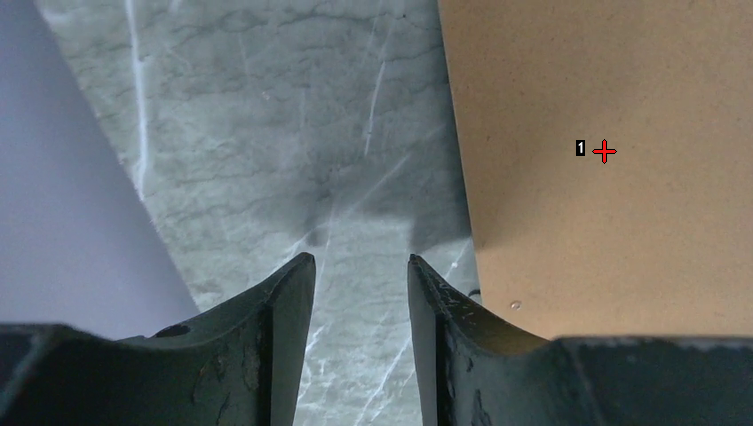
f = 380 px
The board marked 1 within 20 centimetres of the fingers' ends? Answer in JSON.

{"value": true}

